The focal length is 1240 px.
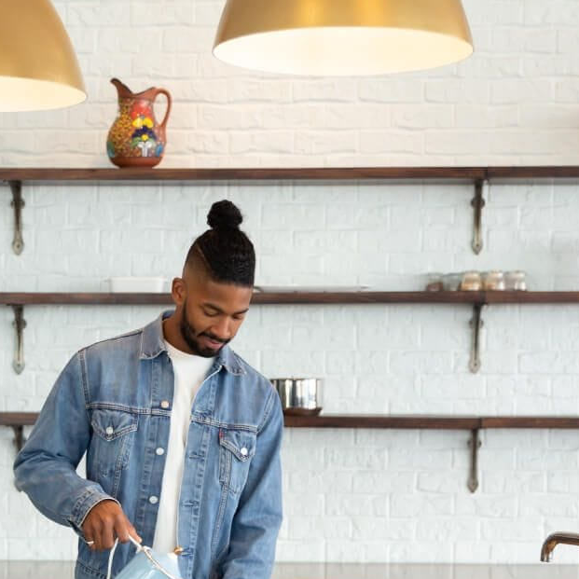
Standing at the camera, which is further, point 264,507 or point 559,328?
point 559,328

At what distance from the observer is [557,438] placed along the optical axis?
4.09 m

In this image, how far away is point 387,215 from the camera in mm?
4079

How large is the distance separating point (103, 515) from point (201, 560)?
1.07ft

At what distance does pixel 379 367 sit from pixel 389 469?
0.34 meters

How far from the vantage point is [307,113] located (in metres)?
4.10

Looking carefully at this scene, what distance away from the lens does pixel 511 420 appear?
3905 mm

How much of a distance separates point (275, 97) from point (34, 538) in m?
1.64

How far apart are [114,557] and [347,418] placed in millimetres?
1537

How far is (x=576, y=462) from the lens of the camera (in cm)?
409

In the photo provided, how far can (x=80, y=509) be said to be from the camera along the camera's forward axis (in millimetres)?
2211

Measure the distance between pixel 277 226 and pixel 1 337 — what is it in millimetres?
976

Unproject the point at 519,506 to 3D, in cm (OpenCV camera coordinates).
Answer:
(75, 71, 407)

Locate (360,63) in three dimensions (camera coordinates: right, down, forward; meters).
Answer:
(0.12, -0.39, 2.15)

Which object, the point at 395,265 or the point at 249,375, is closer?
the point at 249,375

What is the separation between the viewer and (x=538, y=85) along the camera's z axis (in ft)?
13.5

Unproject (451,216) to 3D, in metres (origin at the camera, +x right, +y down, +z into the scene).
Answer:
(0.53, -0.24, 4.08)

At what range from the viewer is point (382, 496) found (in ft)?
13.3

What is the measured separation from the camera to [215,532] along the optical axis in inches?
95.8

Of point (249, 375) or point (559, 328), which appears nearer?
point (249, 375)

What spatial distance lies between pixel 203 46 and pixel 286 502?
1519 millimetres
